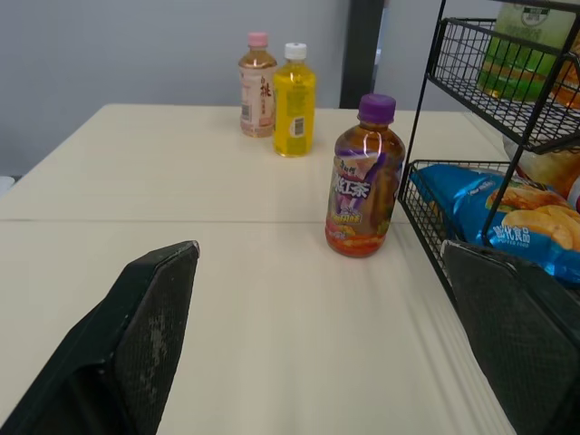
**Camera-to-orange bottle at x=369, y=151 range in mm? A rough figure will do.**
303 mm

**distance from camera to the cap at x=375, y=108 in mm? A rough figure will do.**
292 mm

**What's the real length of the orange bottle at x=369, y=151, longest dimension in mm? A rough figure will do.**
153 mm

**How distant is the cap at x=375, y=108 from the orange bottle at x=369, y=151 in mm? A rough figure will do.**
36 mm

